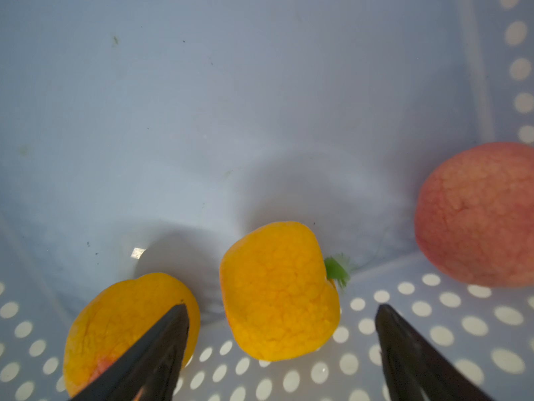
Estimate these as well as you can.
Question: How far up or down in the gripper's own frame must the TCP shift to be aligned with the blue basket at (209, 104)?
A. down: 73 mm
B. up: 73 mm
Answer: B

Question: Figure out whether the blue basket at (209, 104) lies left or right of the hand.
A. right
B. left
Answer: B

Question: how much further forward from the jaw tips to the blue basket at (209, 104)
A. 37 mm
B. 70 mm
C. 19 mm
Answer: B

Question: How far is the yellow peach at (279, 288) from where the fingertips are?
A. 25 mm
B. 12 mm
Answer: B

